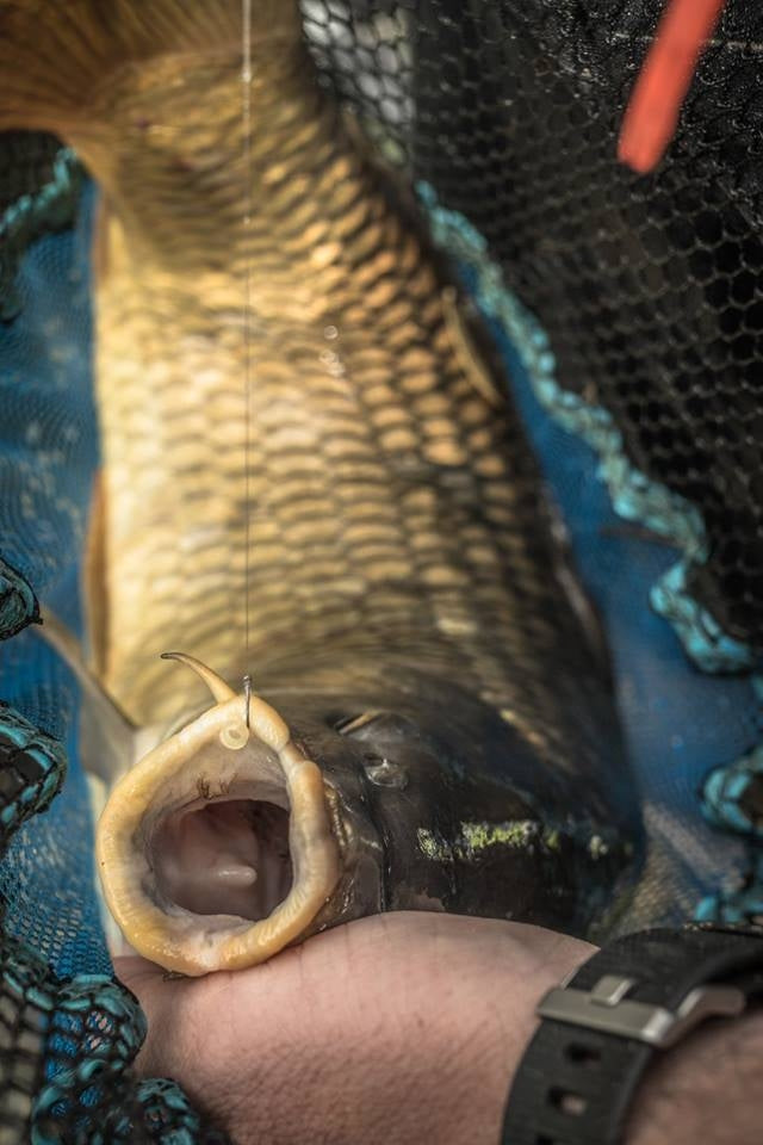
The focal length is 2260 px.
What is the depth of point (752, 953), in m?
0.317
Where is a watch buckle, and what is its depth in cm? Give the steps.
Pixel: (639, 1015)
Endpoints: (537, 1010), (742, 1010)
Size in pixels = 742 - 537 = 205 px
True size ≈ 2.8 cm
Distance = focal length · true size / size in pixels = 2260 · 2.8 / 205 = 30.9 cm
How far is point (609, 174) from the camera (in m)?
0.438
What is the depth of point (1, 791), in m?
0.334
